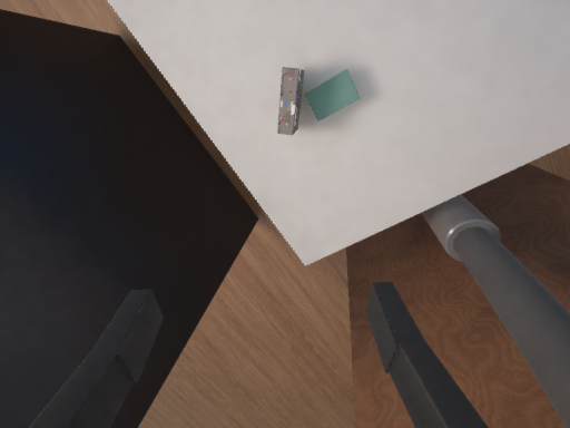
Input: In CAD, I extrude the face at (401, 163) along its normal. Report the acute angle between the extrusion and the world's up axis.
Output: approximately 0 degrees
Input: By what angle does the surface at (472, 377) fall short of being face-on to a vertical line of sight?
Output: approximately 90 degrees
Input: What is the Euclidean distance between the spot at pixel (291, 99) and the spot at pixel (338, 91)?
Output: approximately 8 centimetres
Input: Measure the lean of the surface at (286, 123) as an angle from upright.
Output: approximately 89 degrees
